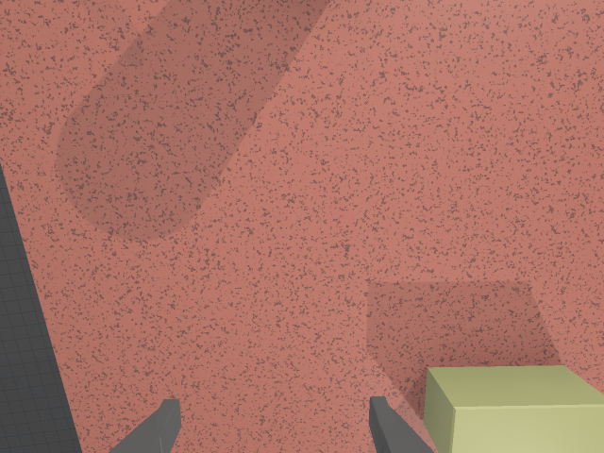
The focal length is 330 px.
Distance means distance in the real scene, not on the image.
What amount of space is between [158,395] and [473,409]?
218 mm

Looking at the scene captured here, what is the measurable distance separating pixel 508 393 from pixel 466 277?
3.06 inches

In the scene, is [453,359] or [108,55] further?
[453,359]

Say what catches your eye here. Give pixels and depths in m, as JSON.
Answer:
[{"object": "block", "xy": [512, 411], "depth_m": 0.208}]

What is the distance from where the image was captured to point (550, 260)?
23.6 centimetres

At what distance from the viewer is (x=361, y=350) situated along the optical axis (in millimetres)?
245

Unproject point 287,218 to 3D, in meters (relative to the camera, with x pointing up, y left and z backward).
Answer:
(0.005, 0.010, -0.226)

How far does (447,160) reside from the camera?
0.222m

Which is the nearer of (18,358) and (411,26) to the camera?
(411,26)

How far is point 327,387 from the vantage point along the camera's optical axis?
0.250 m

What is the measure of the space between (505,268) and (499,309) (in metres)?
0.031

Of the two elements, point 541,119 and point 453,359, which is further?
point 453,359

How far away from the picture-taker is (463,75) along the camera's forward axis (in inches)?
8.35

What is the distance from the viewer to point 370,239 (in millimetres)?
230

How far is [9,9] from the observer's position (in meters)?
0.199

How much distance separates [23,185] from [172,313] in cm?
12.8

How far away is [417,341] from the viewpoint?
0.804 ft

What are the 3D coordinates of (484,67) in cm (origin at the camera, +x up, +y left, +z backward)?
(10.1, -11.6, -21.2)
